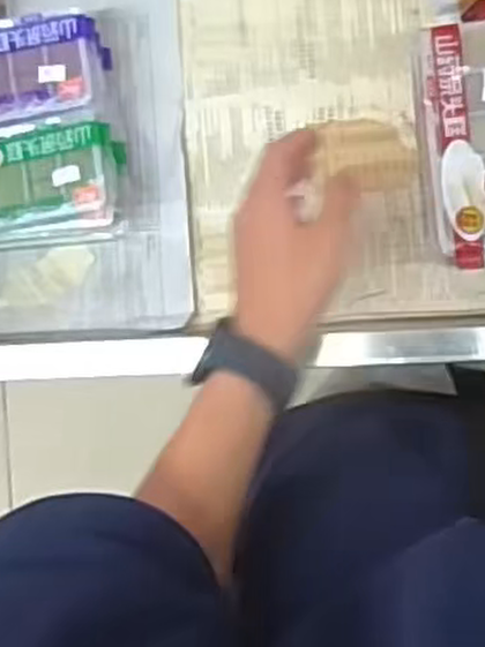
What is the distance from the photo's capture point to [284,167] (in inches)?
21.04

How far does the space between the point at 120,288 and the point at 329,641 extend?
15.57 inches

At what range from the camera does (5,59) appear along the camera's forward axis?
638 millimetres

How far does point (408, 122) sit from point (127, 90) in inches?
8.88

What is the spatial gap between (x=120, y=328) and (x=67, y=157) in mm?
145

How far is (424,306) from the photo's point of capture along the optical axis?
65.1 centimetres

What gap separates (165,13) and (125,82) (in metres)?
0.065

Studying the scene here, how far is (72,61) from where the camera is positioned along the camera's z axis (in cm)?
63.1

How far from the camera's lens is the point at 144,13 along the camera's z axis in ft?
2.220

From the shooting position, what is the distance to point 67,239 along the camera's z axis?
0.672m

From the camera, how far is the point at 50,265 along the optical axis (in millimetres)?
704

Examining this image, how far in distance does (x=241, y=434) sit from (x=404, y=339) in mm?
827

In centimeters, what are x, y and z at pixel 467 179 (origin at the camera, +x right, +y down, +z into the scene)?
(15.0, -9.8, 57.0)

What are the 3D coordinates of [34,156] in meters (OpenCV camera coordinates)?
(-0.158, -0.128, 0.642)

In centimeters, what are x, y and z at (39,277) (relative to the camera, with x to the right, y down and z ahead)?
(-16.7, -4.0, 70.5)

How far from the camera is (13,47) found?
63.4cm

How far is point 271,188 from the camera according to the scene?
1.739 ft
